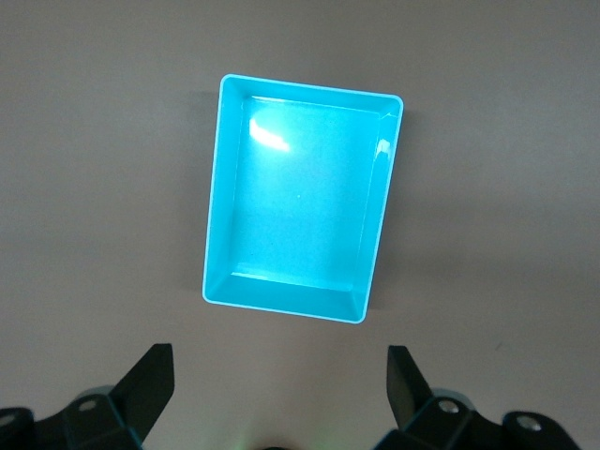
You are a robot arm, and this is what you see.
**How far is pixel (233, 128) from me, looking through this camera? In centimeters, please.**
Somewhere near 54.6 centimeters.

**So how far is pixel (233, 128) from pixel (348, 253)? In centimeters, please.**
Straight line: 27.2 centimeters.

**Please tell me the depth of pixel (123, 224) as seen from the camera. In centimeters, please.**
About 61.9 centimeters.

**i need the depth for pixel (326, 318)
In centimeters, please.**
It's 53.7 centimeters away.

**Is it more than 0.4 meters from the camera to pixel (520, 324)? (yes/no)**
Yes.

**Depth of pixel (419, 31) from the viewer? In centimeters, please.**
Depth: 54.4 centimeters.

